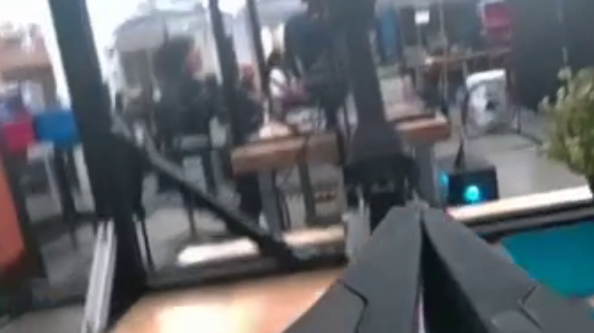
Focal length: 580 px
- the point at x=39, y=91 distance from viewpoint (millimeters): 3719
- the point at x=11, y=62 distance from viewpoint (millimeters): 3697
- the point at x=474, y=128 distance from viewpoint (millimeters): 3841
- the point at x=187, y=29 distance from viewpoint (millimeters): 3131
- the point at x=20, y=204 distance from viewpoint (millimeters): 3340
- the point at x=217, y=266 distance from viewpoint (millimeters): 834
